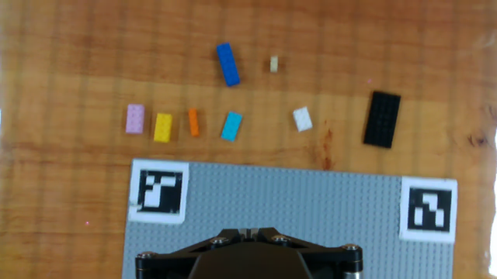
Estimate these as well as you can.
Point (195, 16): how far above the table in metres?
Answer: about 0.000 m
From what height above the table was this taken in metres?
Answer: about 0.419 m
